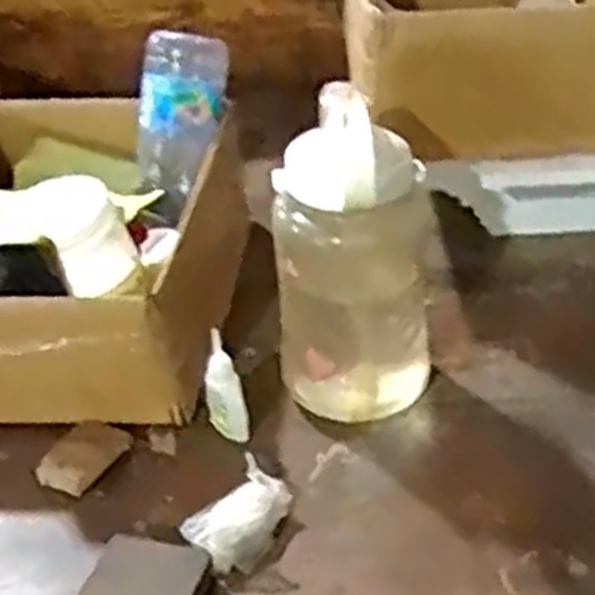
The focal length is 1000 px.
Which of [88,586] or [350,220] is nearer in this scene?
[88,586]

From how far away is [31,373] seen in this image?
761mm

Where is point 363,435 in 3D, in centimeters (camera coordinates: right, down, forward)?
(5.1, 10.5, 75.7)

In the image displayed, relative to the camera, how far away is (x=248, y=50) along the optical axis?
1113mm

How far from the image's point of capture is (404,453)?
29.71 inches

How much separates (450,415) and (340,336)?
10.4 centimetres

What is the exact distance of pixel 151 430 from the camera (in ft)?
2.44

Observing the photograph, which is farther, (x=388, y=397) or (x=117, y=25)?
(x=117, y=25)

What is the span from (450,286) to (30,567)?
16.37 inches

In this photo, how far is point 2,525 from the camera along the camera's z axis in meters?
0.70

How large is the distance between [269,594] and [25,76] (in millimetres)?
787

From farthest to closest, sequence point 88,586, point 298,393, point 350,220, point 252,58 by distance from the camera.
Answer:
point 252,58, point 298,393, point 350,220, point 88,586

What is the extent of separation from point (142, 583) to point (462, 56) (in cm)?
44.5

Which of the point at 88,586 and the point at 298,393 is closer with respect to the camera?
the point at 88,586

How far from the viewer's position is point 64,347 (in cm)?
73.8

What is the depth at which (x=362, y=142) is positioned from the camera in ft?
1.96

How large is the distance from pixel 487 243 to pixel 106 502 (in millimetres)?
405

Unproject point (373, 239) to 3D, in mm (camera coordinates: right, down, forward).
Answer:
(53, -40, 697)

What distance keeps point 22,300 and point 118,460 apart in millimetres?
136

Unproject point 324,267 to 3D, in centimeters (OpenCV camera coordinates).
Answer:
(1.9, -2.1, 70.2)

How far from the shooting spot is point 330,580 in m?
0.63

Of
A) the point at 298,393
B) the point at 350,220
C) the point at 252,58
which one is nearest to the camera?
the point at 350,220

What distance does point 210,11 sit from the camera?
116.2cm
